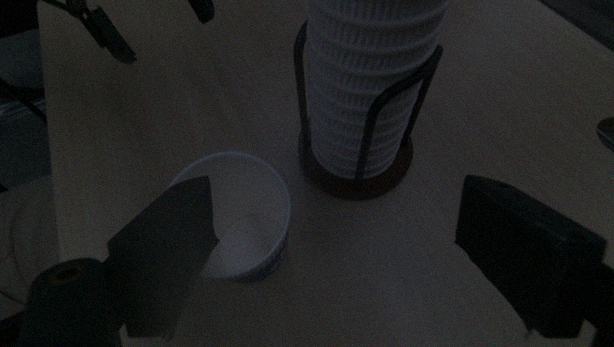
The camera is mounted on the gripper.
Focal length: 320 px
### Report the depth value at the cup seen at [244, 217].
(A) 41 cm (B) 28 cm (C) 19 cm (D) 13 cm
(B)

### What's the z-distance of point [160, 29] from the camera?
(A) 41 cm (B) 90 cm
(A)

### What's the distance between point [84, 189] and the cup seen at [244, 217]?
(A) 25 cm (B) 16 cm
(B)

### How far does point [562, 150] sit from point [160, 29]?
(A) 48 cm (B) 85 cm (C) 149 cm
(A)

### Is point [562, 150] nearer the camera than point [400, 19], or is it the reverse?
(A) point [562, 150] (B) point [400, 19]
(B)

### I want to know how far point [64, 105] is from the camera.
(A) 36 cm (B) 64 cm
(A)

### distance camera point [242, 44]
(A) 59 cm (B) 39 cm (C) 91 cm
(B)

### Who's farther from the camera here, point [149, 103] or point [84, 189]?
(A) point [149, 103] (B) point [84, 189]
(A)

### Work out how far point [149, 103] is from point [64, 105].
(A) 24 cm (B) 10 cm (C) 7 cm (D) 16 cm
(B)

